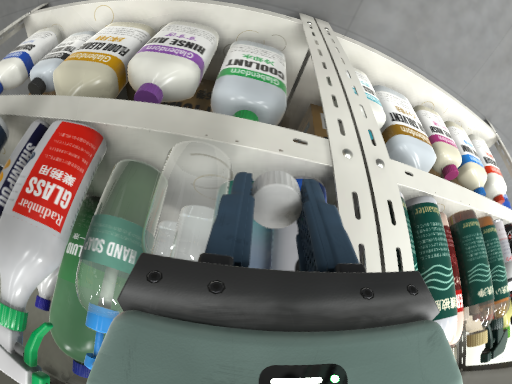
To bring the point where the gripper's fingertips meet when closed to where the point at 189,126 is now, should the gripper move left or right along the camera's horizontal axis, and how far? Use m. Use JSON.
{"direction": "left", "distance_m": 0.072}

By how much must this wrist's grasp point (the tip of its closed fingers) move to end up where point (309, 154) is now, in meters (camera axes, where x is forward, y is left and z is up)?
(0.063, -0.038, 0.037)

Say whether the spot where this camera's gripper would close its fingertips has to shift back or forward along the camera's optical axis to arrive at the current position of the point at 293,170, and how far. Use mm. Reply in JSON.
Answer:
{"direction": "forward", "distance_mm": 73}

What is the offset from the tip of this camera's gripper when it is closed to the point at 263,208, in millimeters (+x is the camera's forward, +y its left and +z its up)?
(-14, 8, -8)

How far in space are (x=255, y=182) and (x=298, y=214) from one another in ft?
0.107

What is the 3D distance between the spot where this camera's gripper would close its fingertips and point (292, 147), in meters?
0.079

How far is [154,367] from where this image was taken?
0.036m

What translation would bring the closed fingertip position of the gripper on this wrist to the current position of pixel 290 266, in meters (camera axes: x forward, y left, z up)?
(0.032, -0.016, -0.059)

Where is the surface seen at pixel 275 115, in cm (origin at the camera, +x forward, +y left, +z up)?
(39.9, -3.4, 13.4)

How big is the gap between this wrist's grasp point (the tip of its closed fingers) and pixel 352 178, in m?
0.099

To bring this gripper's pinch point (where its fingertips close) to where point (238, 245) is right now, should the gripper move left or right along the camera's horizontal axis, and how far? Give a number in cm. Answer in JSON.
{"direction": "left", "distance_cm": 1.9}

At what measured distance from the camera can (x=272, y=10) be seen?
48.7 cm

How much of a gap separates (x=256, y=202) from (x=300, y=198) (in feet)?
0.084

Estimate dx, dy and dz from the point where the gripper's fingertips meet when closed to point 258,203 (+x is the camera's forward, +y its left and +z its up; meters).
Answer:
(-0.016, 0.011, -0.005)

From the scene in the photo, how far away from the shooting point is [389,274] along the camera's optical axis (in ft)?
0.215

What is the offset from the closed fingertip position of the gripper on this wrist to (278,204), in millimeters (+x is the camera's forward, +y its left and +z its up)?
(-16, -1, -6)

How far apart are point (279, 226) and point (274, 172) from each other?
0.110 feet

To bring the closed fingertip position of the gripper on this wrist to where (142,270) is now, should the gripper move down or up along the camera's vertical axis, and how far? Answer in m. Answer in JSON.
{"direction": "down", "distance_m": 0.021}

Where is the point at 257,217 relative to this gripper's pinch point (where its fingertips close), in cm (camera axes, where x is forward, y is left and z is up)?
(-1.1, 1.1, -1.4)

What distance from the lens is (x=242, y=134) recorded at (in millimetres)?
209
